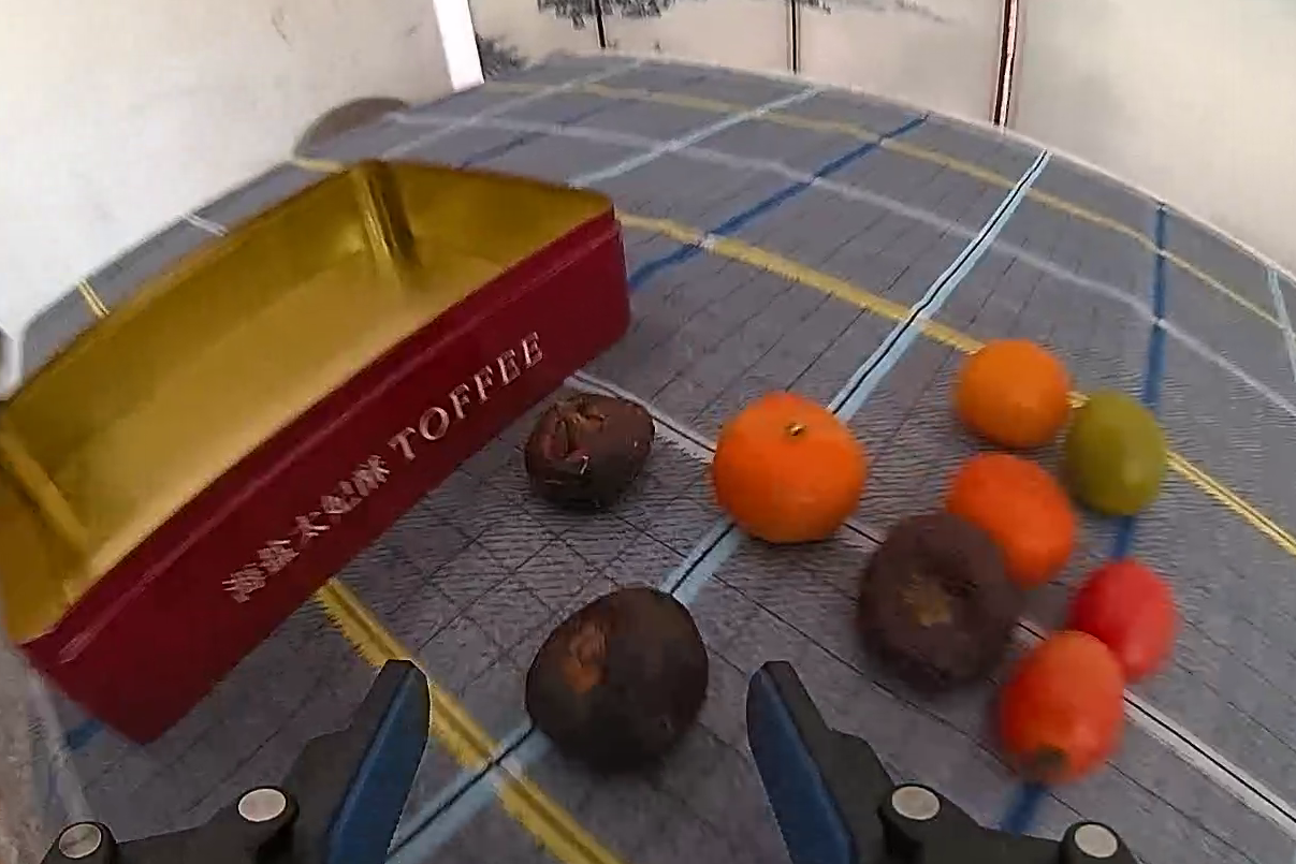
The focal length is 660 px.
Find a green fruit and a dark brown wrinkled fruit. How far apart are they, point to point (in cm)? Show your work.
Green fruit: at (1114, 450), depth: about 14.9 cm
Dark brown wrinkled fruit: at (619, 683), depth: about 12.0 cm
Offset in the image plane: about 15.7 cm
Depth offset = 14.9 - 12.0 = 2.9 cm
Total distance = sqrt(offset in the image plane^2 + depth offset^2) = sqrt(15.7^2 + 2.9^2) = 16.0 cm
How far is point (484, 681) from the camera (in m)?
0.15
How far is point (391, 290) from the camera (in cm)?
28.9
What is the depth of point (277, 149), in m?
1.40
